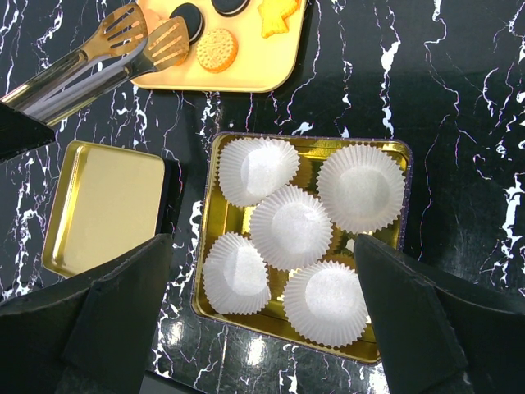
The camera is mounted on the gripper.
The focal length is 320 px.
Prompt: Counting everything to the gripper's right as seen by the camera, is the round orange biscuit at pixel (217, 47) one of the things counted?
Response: No

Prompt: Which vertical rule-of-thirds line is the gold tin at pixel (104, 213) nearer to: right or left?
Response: Left

